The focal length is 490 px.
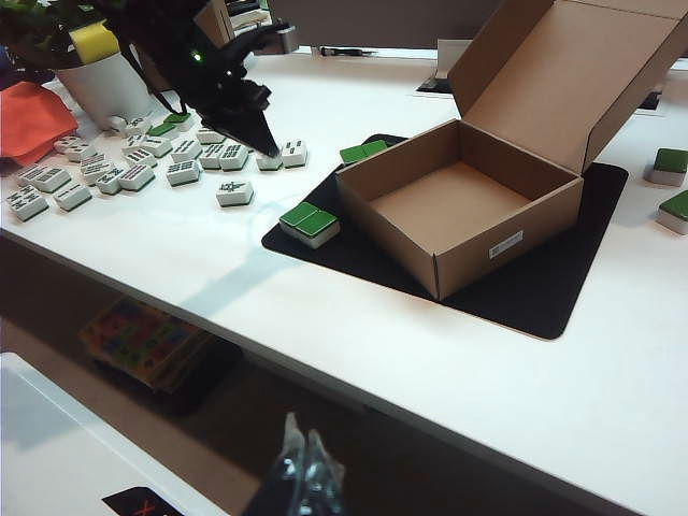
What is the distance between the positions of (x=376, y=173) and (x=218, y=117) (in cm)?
20.4

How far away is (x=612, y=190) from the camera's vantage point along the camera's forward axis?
1.861ft

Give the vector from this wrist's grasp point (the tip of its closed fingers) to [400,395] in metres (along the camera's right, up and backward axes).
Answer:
(0.052, -0.082, -0.323)

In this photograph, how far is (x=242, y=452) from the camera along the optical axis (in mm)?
1269

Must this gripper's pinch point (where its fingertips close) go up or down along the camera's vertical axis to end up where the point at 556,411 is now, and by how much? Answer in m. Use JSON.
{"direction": "down", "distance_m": 0.084}

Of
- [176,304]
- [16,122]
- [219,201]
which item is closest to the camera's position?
[176,304]

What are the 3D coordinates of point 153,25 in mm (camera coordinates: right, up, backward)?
(-171, 201, -427)

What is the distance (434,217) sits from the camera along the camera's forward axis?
0.583 meters

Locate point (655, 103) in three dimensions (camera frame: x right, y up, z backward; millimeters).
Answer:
(432, 217, -695)

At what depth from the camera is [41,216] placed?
76.2cm

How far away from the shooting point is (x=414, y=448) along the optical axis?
47.10 inches

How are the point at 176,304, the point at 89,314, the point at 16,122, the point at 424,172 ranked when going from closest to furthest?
the point at 176,304, the point at 424,172, the point at 16,122, the point at 89,314

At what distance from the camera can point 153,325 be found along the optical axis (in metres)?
1.392

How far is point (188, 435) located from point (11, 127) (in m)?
0.866

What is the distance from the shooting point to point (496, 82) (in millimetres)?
618

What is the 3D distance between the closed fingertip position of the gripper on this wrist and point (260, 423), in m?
1.315

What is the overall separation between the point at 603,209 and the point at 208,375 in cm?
117.8

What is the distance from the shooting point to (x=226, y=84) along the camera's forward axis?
0.473 meters

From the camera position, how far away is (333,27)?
1.033 metres

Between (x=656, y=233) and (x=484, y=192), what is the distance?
18.6 cm

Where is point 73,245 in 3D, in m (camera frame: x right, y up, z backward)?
(-0.386, 0.015, -0.685)

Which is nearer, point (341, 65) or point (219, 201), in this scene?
point (219, 201)

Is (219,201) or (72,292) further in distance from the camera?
(72,292)

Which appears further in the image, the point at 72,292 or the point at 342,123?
the point at 72,292

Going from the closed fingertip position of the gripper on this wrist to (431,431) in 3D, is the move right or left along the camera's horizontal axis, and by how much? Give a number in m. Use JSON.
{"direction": "right", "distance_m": 0.076}

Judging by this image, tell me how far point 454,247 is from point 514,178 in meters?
0.185

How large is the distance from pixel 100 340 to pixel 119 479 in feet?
3.722
